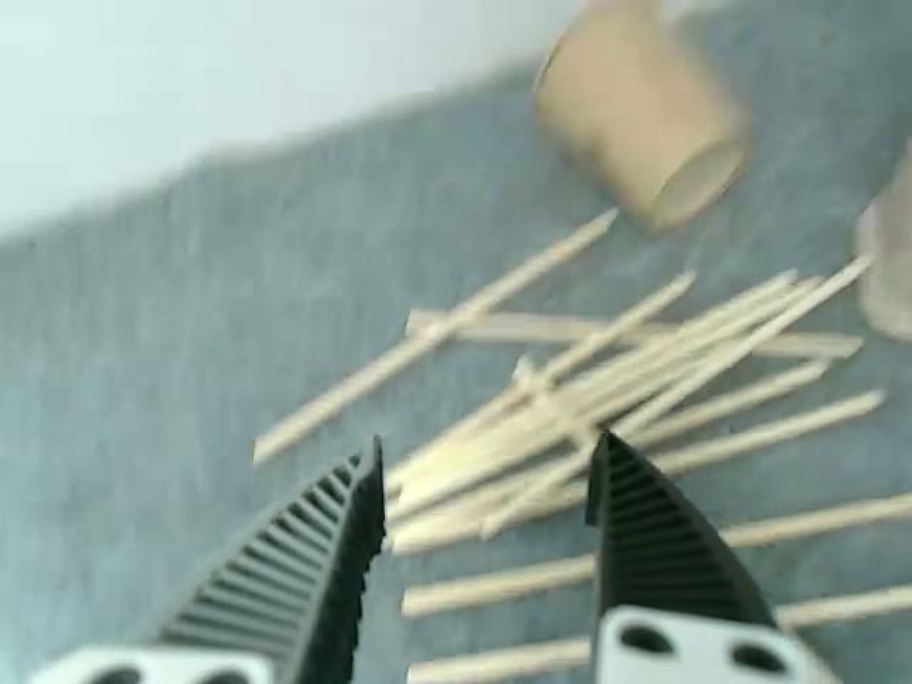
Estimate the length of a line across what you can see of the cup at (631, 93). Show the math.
Actual size: about 10.4 cm
Opposite edges: (568, 30), (726, 189)
Size in pixels = sqrt((726 - 568)^2 + (189 - 30)^2) = 224 px
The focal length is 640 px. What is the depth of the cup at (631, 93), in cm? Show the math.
Depth = focal length * actual size / size in pixels = 640 * 10.4 / 224 = 29.7 cm
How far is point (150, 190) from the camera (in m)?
0.40
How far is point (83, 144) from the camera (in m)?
0.38
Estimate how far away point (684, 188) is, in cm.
29.0
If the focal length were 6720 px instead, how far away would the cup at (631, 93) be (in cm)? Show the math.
Depth = focal length * actual size / size in pixels = 6720 * 10.4 / 224 = 312.0 cm
